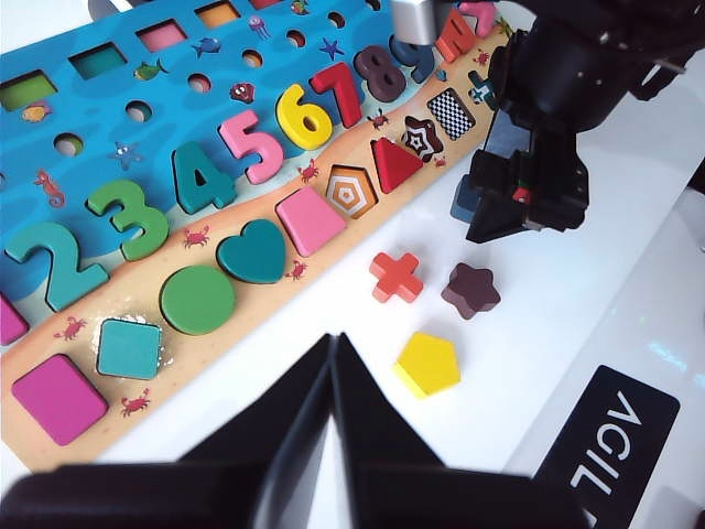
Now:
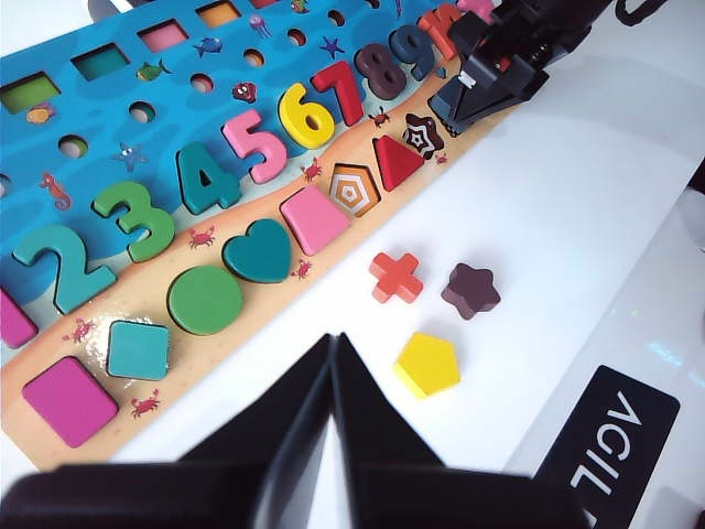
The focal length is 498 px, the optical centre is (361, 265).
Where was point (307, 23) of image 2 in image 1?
[307, 25]
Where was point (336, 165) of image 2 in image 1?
[333, 167]
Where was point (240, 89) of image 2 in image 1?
[238, 90]
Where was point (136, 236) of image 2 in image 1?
[129, 235]
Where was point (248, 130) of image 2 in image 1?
[245, 131]
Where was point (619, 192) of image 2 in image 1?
[620, 197]
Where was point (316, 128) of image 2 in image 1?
[314, 129]
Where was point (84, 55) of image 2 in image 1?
[82, 54]
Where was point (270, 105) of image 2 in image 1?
[268, 105]
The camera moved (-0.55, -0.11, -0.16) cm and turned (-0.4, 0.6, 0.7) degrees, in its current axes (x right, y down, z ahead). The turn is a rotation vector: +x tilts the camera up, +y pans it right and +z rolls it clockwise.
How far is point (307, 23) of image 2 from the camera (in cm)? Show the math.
Same point in image 1: (307, 25)
Lens distortion: small
With the camera's turn undone = (307, 25) rotated by (0.4, -0.6, -0.7) degrees = (299, 21)
Shift in x = 299 - 307 = -8 px, too small to triangulate
Estimated depth ~ 31.8 cm
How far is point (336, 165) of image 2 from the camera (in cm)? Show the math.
Same point in image 1: (333, 167)
Lens distortion: small
With the camera's turn undone = (333, 167) rotated by (0.4, -0.6, -0.7) degrees = (327, 164)
Shift in x = 327 - 336 = -9 px, too small to triangulate
Estimated depth ~ 30.2 cm
